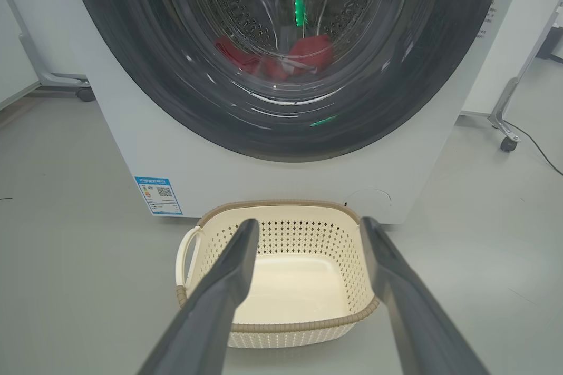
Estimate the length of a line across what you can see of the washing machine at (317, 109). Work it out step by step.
Physical size ≈ 55.0 cm
Endpoints: (101, 109), (460, 109)
Size in the image = 460 - 101 = 359 px
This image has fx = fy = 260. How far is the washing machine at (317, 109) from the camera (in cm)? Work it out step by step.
Depth = focal length · physical size / size in the image = 260 · 55.0 / 359 = 39.8 cm
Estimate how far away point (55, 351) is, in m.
0.361
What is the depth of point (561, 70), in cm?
206.4
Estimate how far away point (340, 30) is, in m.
0.386
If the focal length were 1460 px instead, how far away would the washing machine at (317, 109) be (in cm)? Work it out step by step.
Depth = focal length · physical size / size in the image = 1460 · 55.0 / 359 = 223.7 cm
